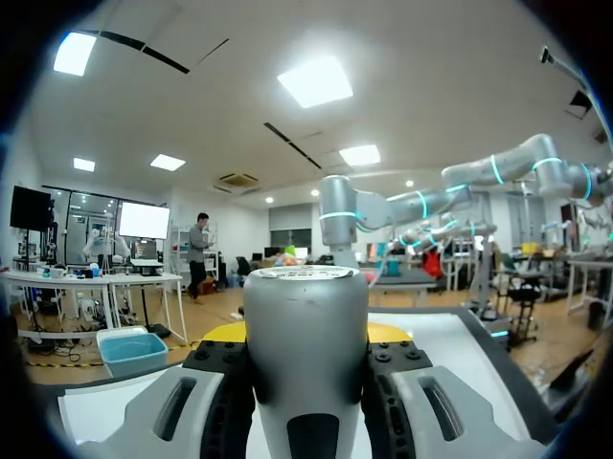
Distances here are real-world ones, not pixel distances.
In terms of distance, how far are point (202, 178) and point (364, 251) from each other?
167.25 inches

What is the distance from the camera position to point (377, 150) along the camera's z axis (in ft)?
9.957

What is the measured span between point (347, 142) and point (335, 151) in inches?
13.87

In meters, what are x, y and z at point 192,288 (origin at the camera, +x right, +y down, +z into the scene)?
(-2.295, 1.007, 3.374)

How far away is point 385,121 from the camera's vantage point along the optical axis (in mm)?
2226

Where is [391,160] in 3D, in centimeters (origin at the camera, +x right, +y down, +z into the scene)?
(145.7, -139.5, 331.0)

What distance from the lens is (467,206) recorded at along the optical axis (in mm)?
572

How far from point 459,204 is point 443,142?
110.46 inches

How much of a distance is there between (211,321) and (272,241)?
12.176 feet

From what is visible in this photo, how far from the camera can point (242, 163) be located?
3390mm

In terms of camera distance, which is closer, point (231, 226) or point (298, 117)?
point (298, 117)

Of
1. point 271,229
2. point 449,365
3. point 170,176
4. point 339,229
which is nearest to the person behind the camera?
point 449,365

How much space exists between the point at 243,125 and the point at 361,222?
8.138 ft

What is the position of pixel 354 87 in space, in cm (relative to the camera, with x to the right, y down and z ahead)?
(45.5, -156.1, 166.4)

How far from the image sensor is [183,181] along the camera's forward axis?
385.2cm

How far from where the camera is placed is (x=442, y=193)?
59.1 cm

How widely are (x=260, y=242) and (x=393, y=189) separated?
4.048 m

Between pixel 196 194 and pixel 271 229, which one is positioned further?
pixel 271 229

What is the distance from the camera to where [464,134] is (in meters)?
2.091

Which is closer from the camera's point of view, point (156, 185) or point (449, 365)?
point (449, 365)

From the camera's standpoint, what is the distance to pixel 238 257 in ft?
17.650

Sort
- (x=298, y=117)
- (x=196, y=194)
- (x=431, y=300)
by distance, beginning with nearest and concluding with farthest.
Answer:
1. (x=298, y=117)
2. (x=431, y=300)
3. (x=196, y=194)

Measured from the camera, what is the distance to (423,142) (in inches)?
101.15
